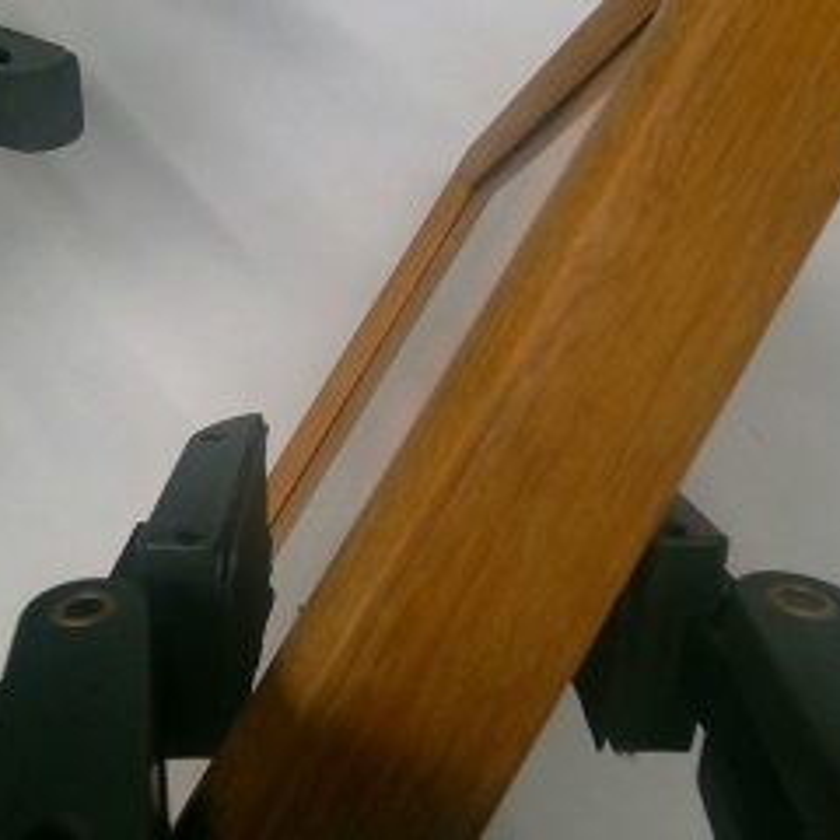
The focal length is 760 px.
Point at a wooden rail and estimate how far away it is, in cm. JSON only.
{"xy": [575, 404], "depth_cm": 6.5}
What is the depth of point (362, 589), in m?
0.065
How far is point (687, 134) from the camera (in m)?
0.064
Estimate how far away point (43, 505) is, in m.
0.202
